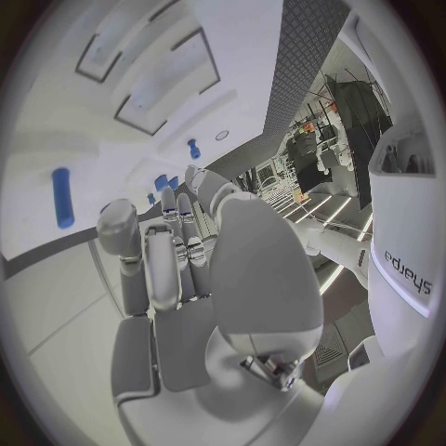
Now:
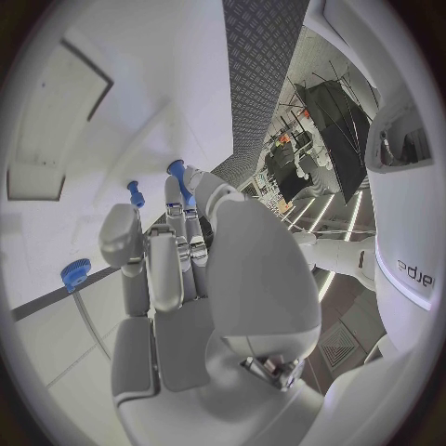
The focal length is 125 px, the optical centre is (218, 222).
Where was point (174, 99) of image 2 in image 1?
[235, 91]
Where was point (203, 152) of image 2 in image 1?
[241, 128]
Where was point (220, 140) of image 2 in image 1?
[255, 122]
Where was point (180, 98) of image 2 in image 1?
[239, 91]
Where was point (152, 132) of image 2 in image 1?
[216, 108]
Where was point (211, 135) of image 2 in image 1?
[250, 117]
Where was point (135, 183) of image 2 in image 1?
[193, 140]
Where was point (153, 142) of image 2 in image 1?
[214, 114]
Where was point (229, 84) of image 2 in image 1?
[270, 85]
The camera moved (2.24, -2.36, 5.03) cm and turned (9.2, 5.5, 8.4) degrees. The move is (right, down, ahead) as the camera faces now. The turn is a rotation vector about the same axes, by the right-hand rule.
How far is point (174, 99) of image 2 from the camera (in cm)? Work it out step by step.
In image 1: (235, 91)
Lens distortion: too large to triangulate
Depth by eye ≈ 6.6 cm
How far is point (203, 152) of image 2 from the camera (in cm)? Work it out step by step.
In image 1: (241, 128)
Lens distortion: too large to triangulate
Depth by eye ≈ 15.1 cm
